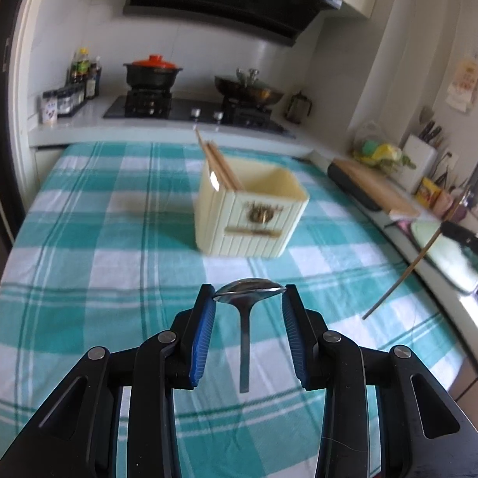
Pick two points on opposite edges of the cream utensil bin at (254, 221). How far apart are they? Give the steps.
True span ~ 17.9 cm
Opposite edges: (246, 256), (256, 161)
Span in pixels = sqrt((256 - 246)**2 + (256 - 161)**2) = 96 px
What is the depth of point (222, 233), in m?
0.372
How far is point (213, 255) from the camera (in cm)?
39.8
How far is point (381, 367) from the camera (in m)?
0.061
